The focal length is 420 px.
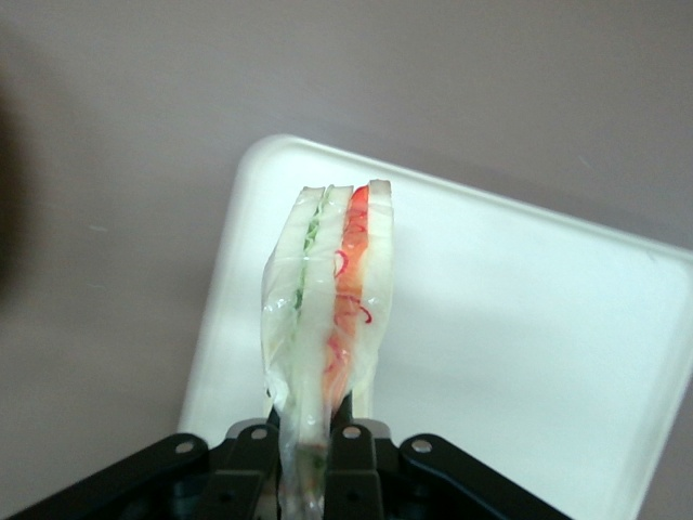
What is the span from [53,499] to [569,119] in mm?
356

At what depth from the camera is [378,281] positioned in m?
0.154

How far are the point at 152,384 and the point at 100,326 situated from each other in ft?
0.190

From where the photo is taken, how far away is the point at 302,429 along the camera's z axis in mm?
123

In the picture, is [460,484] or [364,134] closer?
[460,484]

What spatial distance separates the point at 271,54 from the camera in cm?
29.6

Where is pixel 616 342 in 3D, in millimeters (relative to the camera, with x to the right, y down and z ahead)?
(215, 62, 336)

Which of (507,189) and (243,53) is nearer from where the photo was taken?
(243,53)

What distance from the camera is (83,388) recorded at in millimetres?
318

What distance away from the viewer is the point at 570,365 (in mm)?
336

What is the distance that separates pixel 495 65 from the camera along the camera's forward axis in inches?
11.99

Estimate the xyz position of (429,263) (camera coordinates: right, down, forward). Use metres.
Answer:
(0.060, -0.001, 0.318)

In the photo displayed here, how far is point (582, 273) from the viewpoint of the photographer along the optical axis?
1.072ft

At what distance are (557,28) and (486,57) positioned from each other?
56 mm

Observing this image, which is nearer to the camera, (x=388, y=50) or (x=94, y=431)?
(x=388, y=50)

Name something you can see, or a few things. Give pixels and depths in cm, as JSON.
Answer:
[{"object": "tray", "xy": [521, 324], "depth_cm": 32.9}, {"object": "sandwich", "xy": [331, 315], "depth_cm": 14.2}]

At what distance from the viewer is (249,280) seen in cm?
31.1

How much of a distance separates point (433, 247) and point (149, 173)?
214 millimetres
